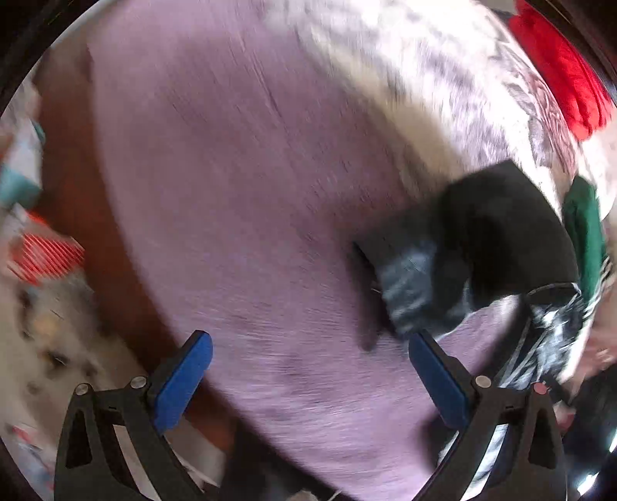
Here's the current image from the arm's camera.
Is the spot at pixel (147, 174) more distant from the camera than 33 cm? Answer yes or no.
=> No.
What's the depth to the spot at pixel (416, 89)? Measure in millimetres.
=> About 189 mm.
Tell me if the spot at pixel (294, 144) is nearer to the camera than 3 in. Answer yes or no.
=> No.
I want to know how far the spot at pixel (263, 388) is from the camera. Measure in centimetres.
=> About 17.1 cm.
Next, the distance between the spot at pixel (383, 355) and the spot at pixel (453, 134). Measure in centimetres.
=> About 23.7 cm.
